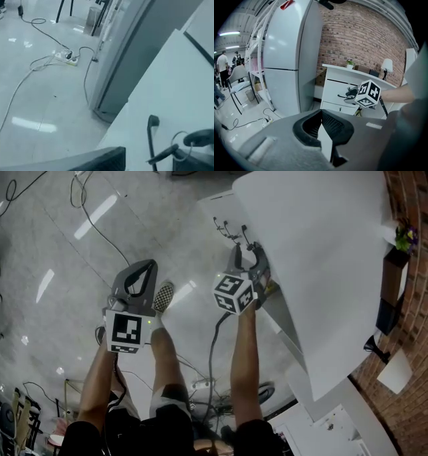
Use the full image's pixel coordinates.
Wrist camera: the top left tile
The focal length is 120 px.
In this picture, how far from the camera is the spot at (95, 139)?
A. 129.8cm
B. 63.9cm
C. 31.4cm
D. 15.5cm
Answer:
B.
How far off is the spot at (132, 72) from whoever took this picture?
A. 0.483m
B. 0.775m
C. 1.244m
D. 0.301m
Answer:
A.
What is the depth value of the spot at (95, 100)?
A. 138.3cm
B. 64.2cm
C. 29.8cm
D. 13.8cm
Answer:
B.
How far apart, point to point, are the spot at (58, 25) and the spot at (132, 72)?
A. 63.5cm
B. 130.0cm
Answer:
B.
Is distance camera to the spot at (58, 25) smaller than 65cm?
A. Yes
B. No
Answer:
B.
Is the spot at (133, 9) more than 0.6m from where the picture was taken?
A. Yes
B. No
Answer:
B.
